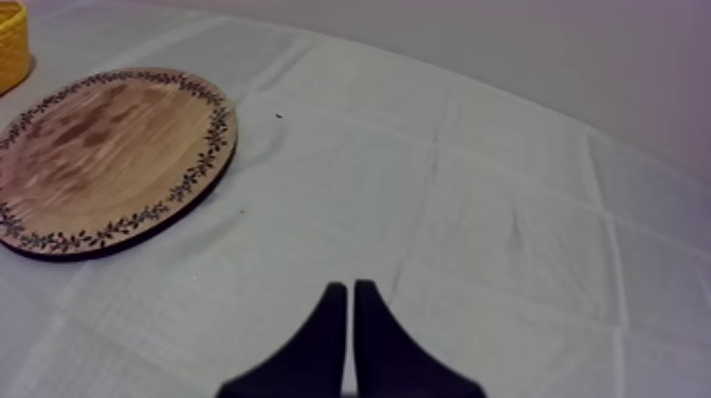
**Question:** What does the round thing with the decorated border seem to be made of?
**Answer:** Wood

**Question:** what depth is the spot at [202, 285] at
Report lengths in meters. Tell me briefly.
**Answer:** It's 0.271 m away.

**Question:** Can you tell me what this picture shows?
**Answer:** A dark two-fingered gripper points over a table with a creased white cloth, with a round wooden board bordered by a leafy pattern on the left and part of a yellow object in the top left corner.

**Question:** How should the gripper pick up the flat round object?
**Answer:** Grip it by its edge

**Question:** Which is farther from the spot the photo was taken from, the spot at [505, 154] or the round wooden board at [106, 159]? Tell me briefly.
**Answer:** Probably the spot at [505, 154].

